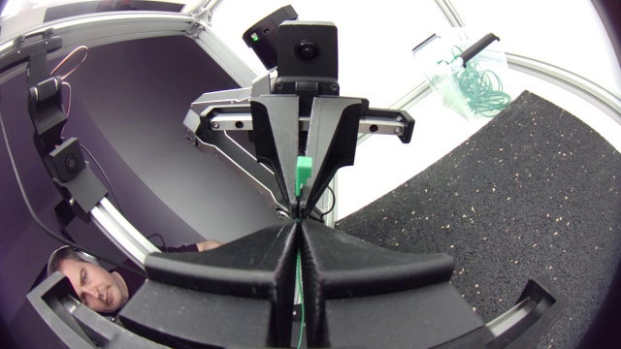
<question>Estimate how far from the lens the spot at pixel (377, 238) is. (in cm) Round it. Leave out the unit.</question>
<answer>39</answer>
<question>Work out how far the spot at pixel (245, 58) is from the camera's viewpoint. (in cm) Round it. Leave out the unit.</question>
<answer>73</answer>
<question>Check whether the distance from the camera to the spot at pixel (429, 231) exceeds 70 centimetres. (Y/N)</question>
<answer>N.</answer>
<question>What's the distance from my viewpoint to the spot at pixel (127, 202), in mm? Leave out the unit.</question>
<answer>1003</answer>
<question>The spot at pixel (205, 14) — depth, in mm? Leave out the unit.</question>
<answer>607</answer>
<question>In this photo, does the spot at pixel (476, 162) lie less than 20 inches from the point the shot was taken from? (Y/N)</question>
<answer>Y.</answer>
